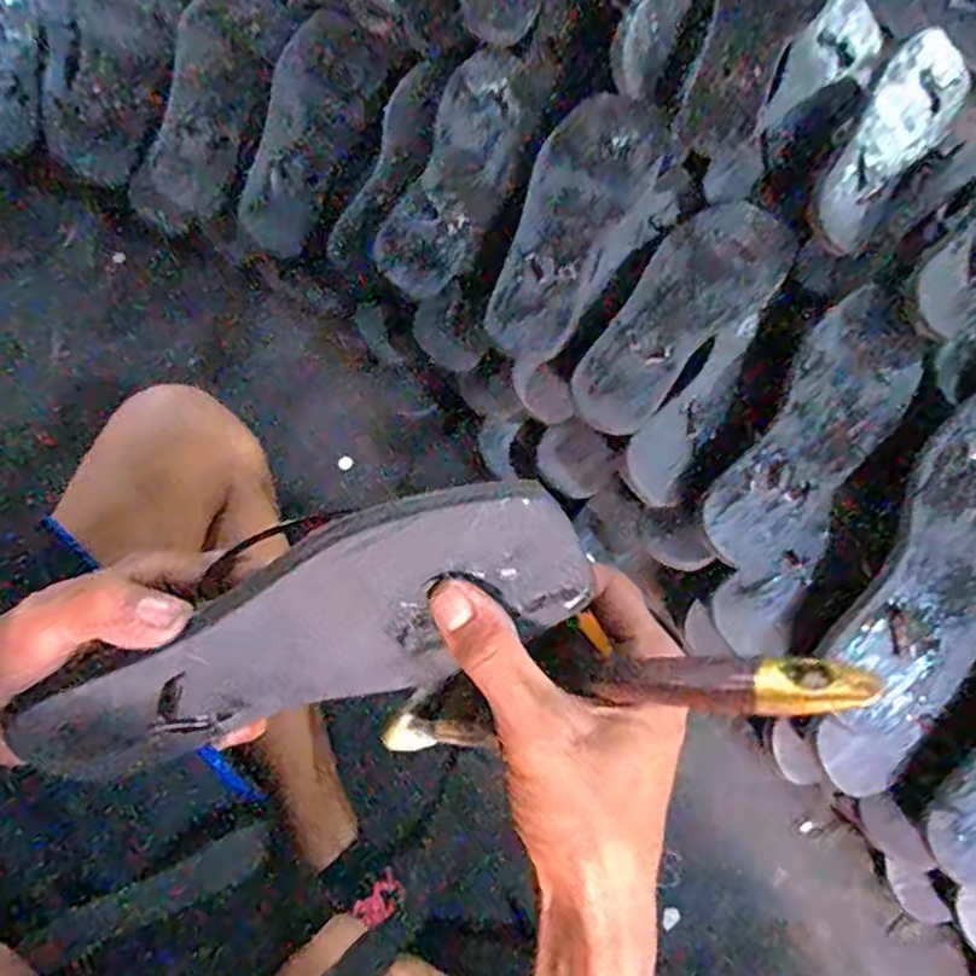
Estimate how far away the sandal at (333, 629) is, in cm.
29.0
